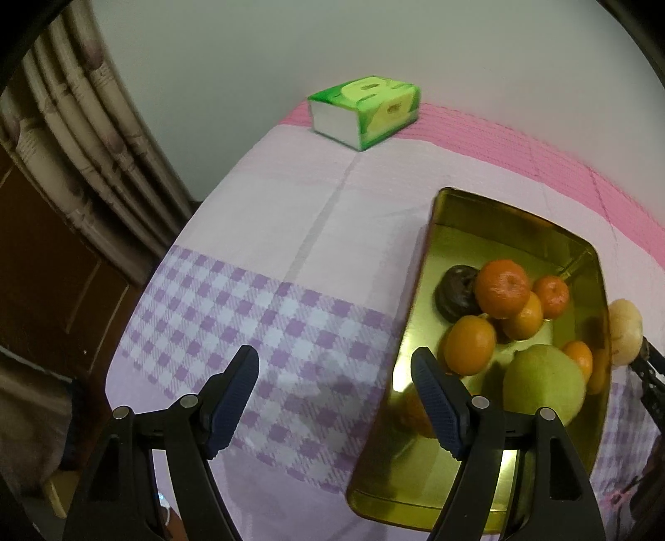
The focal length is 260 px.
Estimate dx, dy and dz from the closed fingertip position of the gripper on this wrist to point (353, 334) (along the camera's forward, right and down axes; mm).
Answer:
(48, 14, 3)

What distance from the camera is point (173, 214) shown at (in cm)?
86.9

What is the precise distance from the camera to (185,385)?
172 mm

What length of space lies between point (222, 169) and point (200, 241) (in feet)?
1.952

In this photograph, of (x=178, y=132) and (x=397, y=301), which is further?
(x=178, y=132)

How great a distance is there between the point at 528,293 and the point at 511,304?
0.018m

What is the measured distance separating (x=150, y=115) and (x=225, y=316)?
0.831 meters

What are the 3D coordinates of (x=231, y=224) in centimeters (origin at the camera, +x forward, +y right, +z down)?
(24.6, -10.6, -5.9)

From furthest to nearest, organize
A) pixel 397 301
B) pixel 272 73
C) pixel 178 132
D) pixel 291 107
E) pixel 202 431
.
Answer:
pixel 178 132 > pixel 291 107 > pixel 272 73 > pixel 397 301 > pixel 202 431

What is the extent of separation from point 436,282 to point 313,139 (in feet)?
0.819

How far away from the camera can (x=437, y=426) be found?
0.073 metres

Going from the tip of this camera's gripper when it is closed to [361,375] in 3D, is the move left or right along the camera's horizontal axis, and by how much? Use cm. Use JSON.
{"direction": "right", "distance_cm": 1.9}

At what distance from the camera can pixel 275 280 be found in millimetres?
208

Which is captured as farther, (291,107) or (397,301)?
(291,107)

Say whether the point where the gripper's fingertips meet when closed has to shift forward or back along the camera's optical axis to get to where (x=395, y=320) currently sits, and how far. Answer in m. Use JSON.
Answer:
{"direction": "forward", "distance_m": 0.050}

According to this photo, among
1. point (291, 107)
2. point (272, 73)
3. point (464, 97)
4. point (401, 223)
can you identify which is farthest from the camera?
point (291, 107)

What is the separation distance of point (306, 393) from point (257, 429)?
0.046m

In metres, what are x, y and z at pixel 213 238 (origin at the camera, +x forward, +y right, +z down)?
(0.241, -0.124, -0.045)

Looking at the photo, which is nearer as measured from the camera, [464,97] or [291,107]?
[464,97]

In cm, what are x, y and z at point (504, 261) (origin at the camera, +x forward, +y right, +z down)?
(13.7, 11.0, -1.3)

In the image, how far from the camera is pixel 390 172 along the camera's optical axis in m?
0.258

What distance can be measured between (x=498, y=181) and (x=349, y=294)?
9.06 inches

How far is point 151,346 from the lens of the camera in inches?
7.49

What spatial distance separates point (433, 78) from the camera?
0.962 feet

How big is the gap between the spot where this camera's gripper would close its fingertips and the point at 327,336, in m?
0.050

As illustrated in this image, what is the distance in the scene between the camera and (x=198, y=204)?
93.3 centimetres

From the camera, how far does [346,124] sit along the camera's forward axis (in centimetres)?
26.4
